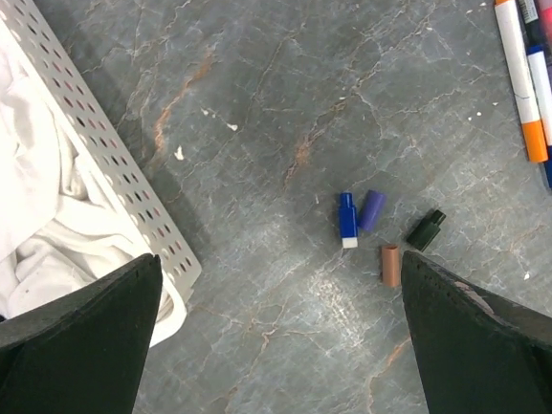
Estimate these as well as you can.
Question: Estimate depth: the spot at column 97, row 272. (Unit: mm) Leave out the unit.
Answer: 277

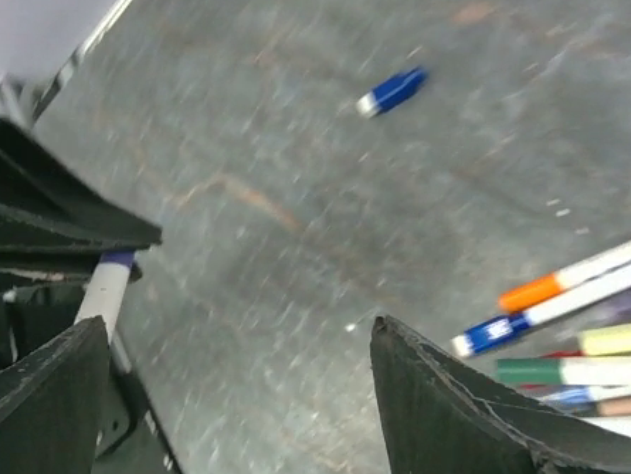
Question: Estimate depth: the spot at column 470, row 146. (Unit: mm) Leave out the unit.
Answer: 363

